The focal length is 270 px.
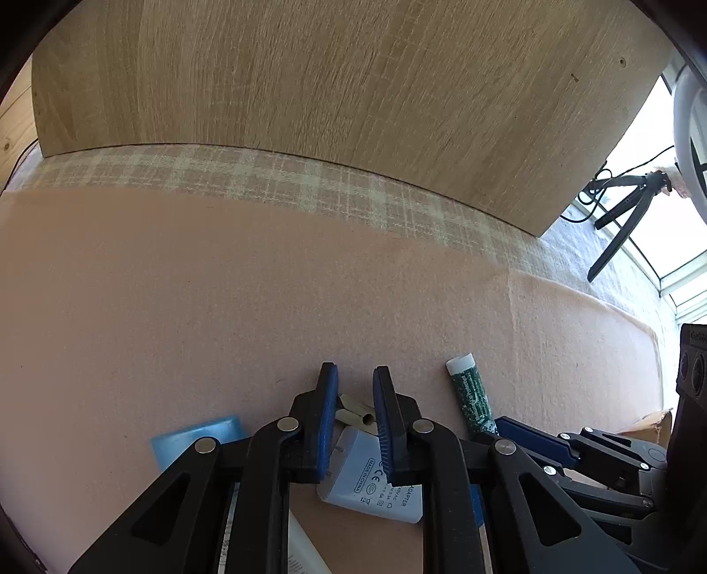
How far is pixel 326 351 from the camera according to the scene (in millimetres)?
132

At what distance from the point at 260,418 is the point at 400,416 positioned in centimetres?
6.6

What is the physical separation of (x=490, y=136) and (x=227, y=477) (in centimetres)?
23.4

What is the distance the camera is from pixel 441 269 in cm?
17.2

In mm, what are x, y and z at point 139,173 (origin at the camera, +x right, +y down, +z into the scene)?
(-156, -92, 134)

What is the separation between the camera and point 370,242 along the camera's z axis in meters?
0.163

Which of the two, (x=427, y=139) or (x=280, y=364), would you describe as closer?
(x=280, y=364)

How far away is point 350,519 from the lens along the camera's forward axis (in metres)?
0.103

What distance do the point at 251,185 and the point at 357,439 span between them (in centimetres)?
15.7

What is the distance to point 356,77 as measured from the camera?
0.405ft

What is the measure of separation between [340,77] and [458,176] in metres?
0.115

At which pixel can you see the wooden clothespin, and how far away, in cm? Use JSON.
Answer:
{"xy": [356, 413], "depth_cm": 12.0}

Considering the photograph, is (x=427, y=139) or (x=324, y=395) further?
(x=427, y=139)

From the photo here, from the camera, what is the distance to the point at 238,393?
0.369 feet

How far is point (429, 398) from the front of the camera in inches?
5.42

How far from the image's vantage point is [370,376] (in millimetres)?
134

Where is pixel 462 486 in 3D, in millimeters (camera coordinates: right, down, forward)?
(26, 45, 51)

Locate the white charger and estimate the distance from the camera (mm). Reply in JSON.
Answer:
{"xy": [376, 481], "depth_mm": 91}

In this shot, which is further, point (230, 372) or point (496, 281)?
point (496, 281)
